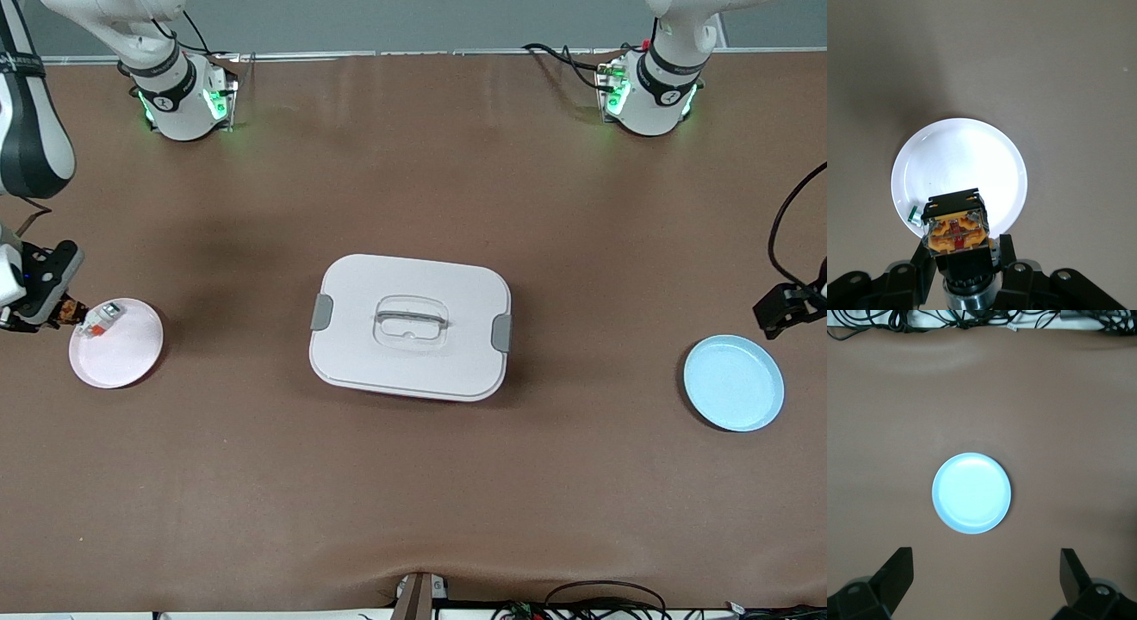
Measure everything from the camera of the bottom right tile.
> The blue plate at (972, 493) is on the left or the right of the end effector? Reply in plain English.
With the gripper as reference, the blue plate at (972, 493) sits to the left.
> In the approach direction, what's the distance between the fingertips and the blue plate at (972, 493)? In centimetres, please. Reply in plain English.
Ignoring sideways offset, the blue plate at (972, 493) is ahead of the fingertips along the gripper's pointing direction by 41.6 centimeters.
